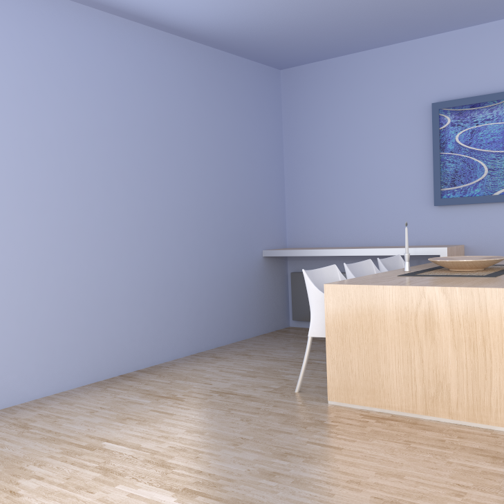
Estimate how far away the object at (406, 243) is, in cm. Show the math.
Edges: (407, 223), (407, 271)
True size ≈ 34.0 cm
Size in pixels = 271 - 223 = 48 px
Focal length ≈ 610 px
Distance from the camera = focal length * true size / size in pixels = 610 * 34.0 / 48 = 432.1 cm
